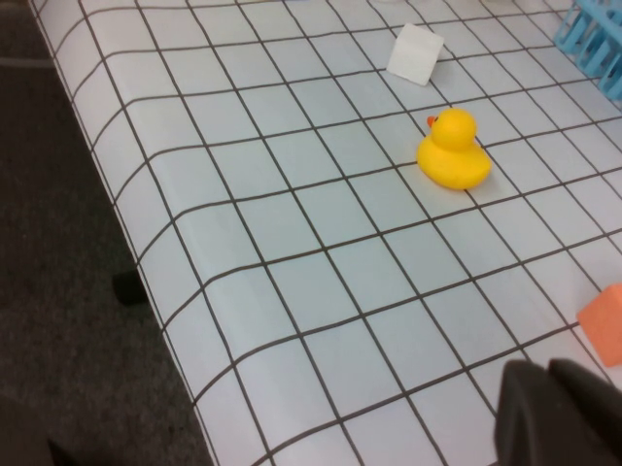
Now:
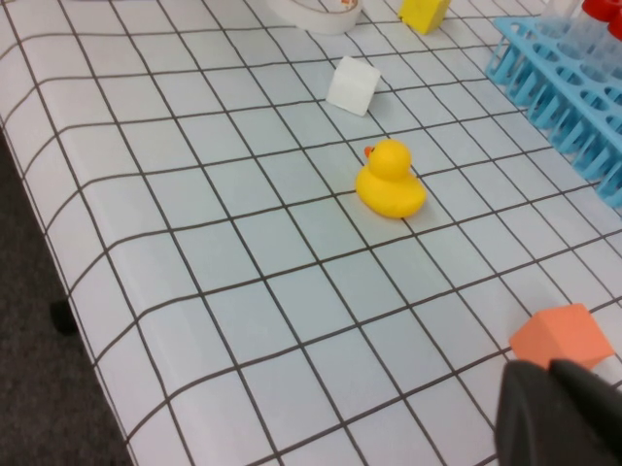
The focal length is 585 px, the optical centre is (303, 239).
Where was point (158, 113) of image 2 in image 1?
[220, 85]
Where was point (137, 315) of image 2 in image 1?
[203, 282]
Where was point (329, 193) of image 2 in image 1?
[390, 165]
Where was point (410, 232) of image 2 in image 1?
[473, 204]
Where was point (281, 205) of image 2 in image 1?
[341, 176]
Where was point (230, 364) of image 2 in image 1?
[293, 332]
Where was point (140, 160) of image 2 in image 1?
[203, 132]
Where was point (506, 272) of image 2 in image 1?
[575, 245]
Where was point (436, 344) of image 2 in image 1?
[501, 317]
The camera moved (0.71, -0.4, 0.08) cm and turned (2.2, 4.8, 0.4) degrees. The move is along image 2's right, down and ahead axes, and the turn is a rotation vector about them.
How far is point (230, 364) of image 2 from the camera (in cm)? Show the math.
Match in image 1: (293, 332)
Lens distortion: small
Without the rotation = (293, 332) rotated by (-2.2, -4.8, -0.4) degrees = (244, 356)
Parallax in x = 244 − 230 = 14 px
Pixels from centre = 244 − 303 = -59 px
Depth = (focal length × move right − pixels from centre × move ahead) / parallax = (585 × 0.71 − (-59) × 0.08) / 14 = (415.35 − (-4.72)) / 14 = 420.07 / 14 = 30.0 cm
